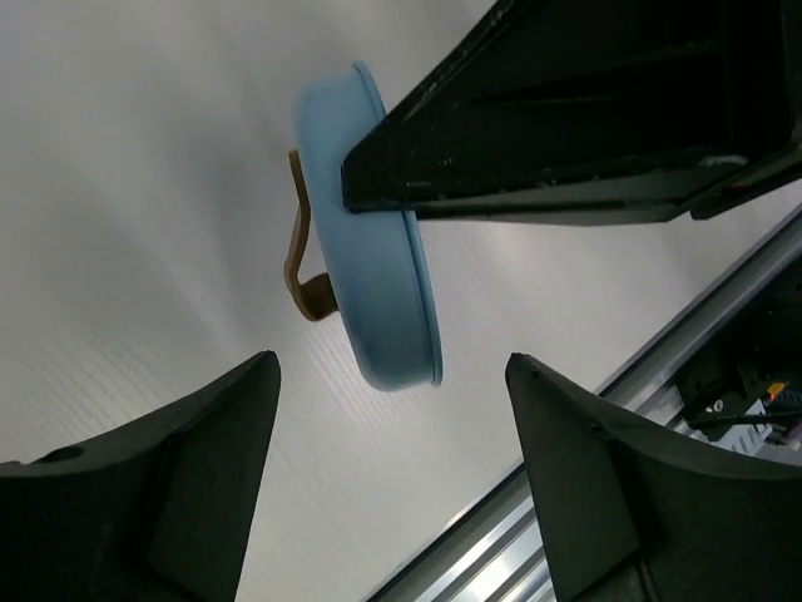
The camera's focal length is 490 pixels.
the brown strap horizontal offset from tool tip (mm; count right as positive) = -25
